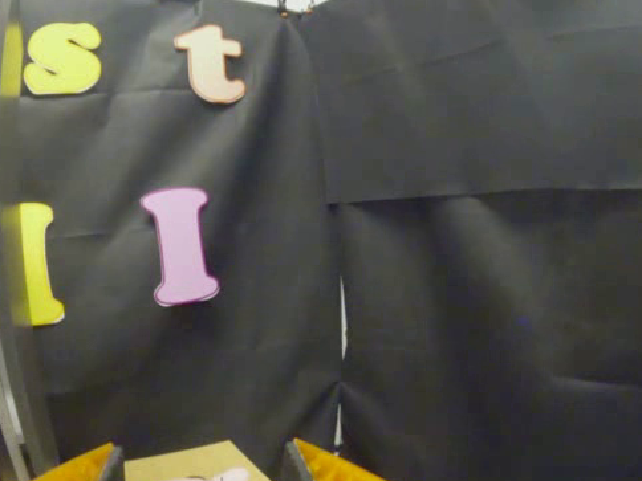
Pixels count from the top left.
(1) Give me the range from the camera to pixel (x=337, y=208). In meters, please.
Solution: Pixel (x=337, y=208) lies at roughly 1.177m from the camera.
(2) Who is nearer to the camera, pixel (x=482, y=107) or pixel (x=303, y=134)?
Solution: In the comparison between pixel (x=482, y=107) and pixel (x=303, y=134), the closer to the camera is pixel (x=482, y=107).
(3) Compute the depth of pixel (x=226, y=317) in camera coordinates. In meters, please.
Solution: From the lens, pixel (x=226, y=317) is about 1.038m away.
